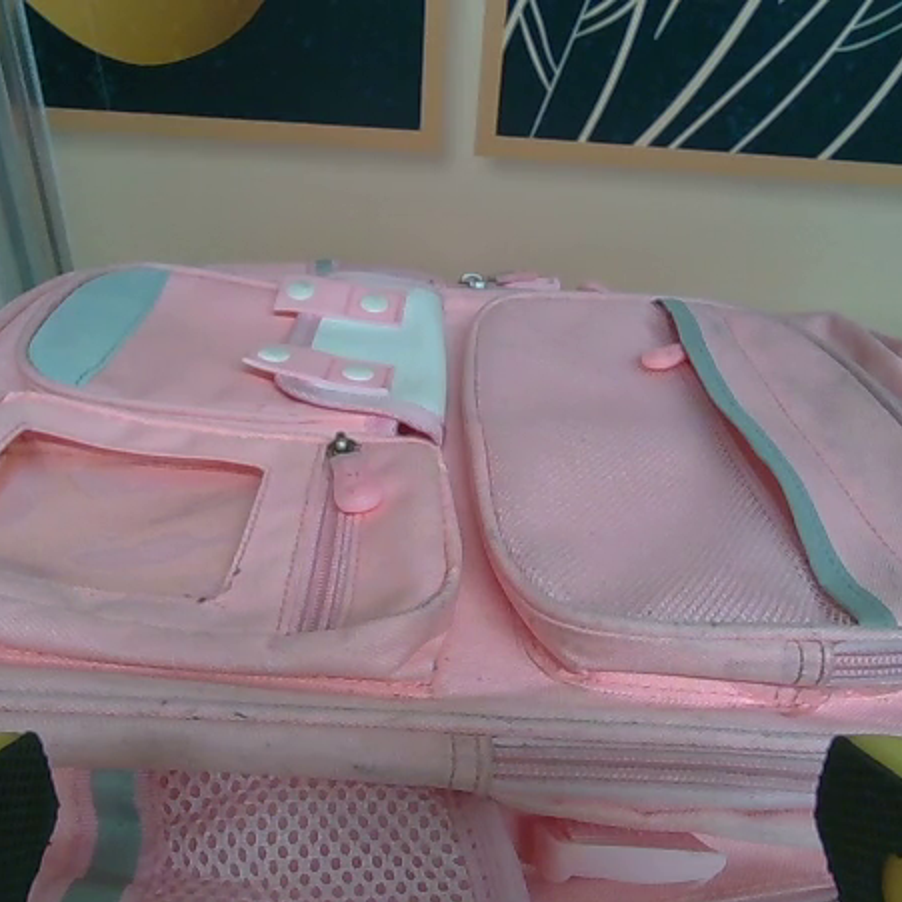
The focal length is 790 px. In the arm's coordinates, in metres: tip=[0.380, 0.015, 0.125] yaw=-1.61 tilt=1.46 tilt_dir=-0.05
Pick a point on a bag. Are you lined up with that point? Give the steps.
Bag: pixel (575, 559)
Going straight down, the gripper lands: below the picture
Offset right in the picture ≈ 0.040 m
Offset up in the picture ≈ 0.102 m
Picture right, in the arm's axes = (cos(yaw), sin(yaw)) = (cos(-1.61), sin(-1.61)) = (-0.039, -0.999)
Picture up, in the arm's axes = (-sin(yaw), cos(yaw)) = (0.999, -0.039)
Move = offset right × picture right + offset up × picture up = 0.040 × (-0.039, -0.999) + 0.102 × (0.999, -0.039) = (0.100, -0.044) m
Goal = tip + move = (0.380, 0.015) + (0.100, -0.044) = (0.480, -0.029) m
Distance to move = √(0.100² + (-0.044)²) = 0.109 m
Lined up (within 0.02 m)? 0.109 ≥ 0.02, so no
